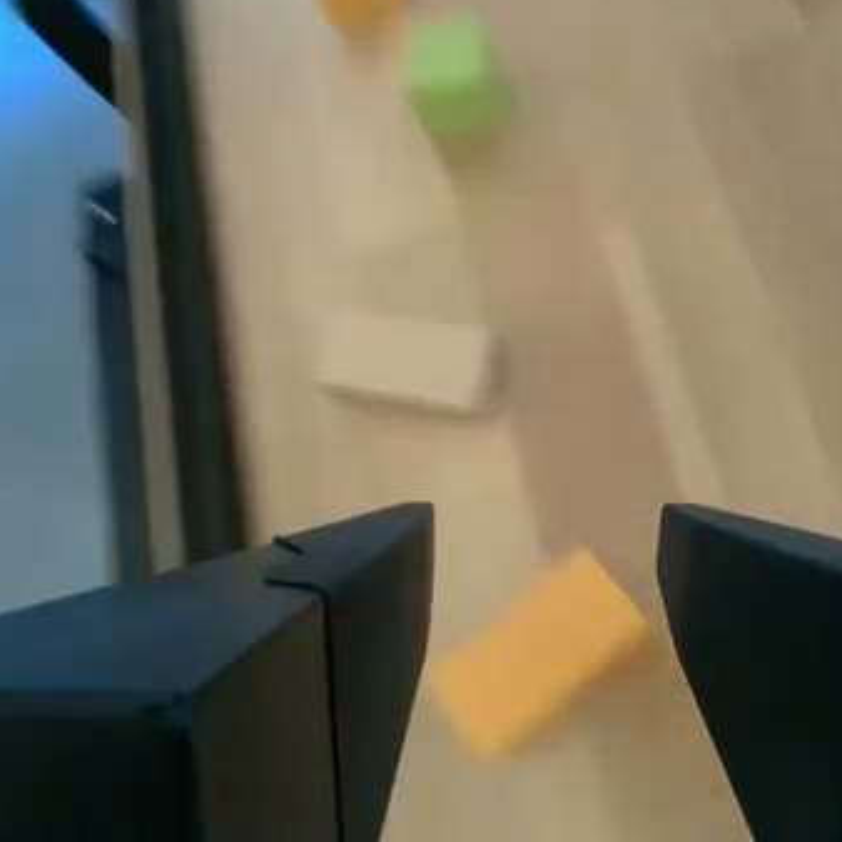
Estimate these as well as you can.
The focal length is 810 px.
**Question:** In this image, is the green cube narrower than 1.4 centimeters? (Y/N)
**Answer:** N

